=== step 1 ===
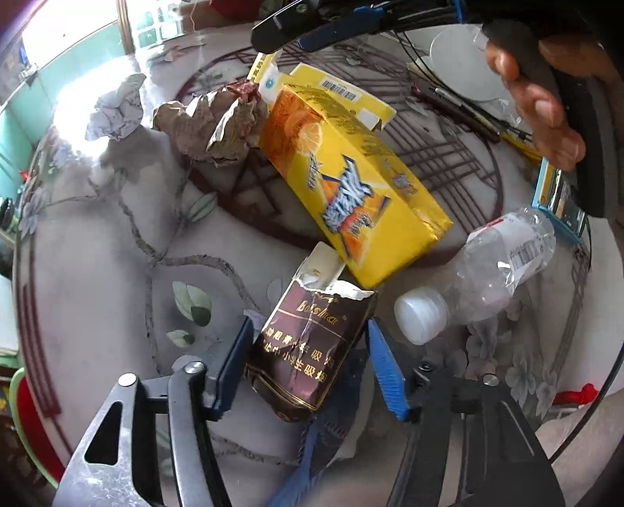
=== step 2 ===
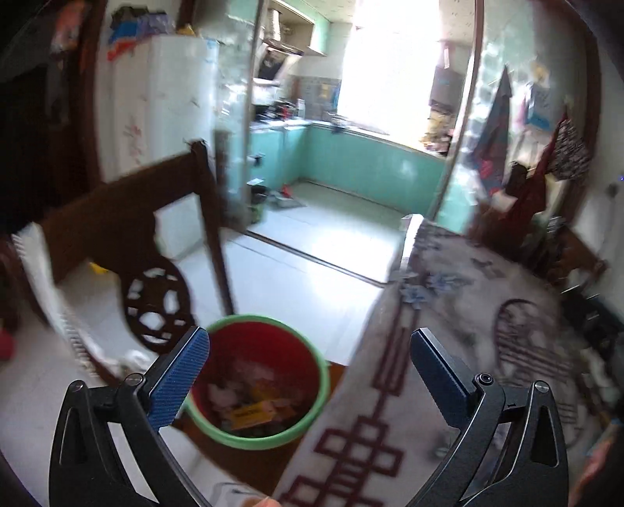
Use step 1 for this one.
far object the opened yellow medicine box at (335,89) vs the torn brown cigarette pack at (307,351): the opened yellow medicine box
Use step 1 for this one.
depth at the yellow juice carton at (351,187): 12 cm
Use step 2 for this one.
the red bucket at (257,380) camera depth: 44 cm
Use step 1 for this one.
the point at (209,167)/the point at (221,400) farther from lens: the point at (209,167)
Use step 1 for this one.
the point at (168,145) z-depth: 17 cm
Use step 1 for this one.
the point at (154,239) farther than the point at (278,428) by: 3 cm
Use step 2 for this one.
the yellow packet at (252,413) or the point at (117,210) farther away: the yellow packet at (252,413)
